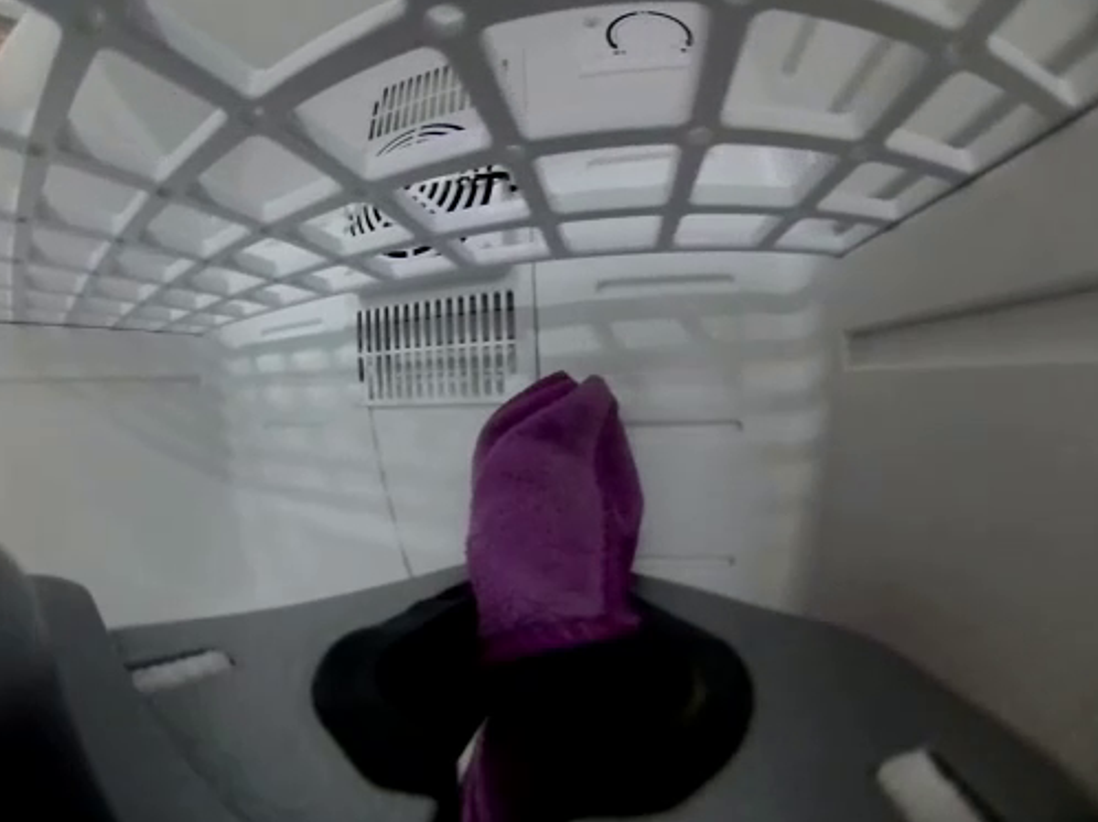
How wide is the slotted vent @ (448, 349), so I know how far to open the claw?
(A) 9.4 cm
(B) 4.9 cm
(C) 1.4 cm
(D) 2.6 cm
(B) 4.9 cm
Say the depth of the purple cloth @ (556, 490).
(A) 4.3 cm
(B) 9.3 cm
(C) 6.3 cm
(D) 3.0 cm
(B) 9.3 cm
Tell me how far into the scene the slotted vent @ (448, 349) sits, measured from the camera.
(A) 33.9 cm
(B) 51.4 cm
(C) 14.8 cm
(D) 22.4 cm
(C) 14.8 cm
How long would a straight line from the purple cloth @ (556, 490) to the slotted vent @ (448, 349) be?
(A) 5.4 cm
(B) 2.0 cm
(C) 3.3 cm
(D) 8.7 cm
(D) 8.7 cm
